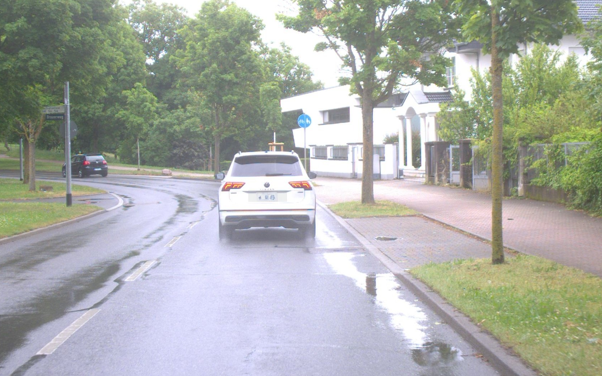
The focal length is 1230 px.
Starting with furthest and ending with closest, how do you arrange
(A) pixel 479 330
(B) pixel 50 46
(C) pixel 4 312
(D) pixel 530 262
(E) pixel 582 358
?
(B) pixel 50 46 → (D) pixel 530 262 → (C) pixel 4 312 → (A) pixel 479 330 → (E) pixel 582 358

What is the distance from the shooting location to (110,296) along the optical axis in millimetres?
13920

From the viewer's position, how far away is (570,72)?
44630 mm

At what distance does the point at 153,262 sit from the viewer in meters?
19.1

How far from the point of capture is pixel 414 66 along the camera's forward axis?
98.4 ft

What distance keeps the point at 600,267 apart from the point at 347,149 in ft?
196

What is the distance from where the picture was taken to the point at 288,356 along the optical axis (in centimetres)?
986

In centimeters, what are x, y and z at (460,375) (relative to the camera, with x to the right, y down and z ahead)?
(118, 138, 909)

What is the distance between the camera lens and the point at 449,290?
1352 centimetres

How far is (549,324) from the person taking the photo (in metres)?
10.4

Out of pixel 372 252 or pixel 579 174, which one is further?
pixel 579 174

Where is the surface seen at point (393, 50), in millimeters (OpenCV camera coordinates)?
(2378, -3530, 31617)

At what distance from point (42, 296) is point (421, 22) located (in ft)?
64.3

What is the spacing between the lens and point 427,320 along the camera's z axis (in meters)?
12.1

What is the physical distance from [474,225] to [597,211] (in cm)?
333

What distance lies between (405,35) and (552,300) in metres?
20.7

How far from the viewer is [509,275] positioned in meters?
14.3

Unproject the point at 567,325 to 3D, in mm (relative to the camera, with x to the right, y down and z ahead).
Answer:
(2274, 1165, 10536)

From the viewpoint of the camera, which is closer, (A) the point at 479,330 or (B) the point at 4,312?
(A) the point at 479,330

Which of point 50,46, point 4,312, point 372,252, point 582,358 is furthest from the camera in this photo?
point 50,46

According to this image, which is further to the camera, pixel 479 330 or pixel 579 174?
pixel 579 174

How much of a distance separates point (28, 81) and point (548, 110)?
587 inches

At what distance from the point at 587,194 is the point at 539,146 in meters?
5.16
